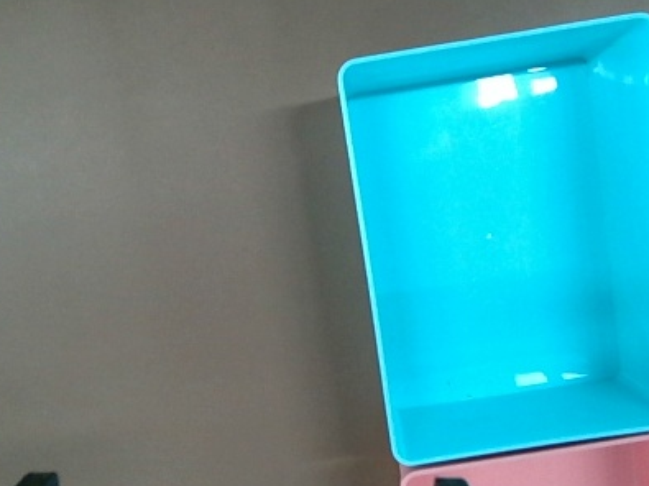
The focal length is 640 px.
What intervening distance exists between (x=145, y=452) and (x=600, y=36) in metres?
0.539

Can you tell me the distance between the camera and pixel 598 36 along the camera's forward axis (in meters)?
0.511

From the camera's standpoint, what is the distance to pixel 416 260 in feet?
1.935

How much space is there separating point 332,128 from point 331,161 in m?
0.030

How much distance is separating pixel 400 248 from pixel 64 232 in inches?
12.26

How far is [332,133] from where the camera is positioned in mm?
581

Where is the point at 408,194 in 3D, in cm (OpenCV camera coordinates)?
(7.6, -4.4, 58.5)

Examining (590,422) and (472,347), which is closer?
(590,422)

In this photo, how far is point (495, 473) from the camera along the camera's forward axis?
0.603m

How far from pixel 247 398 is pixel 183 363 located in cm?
6.9

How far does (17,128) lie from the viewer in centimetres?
57.4

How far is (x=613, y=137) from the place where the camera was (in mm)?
555

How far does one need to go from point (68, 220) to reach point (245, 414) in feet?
0.808

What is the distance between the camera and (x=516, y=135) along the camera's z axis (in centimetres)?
58.4

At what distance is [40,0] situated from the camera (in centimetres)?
56.7

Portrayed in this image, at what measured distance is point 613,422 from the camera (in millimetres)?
514

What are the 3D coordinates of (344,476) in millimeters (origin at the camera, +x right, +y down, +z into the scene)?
(19, 224, 603)

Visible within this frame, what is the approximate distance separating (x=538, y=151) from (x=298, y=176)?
0.218 meters

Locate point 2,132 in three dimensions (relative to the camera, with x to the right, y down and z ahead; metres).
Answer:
(-0.297, -0.102, 0.574)
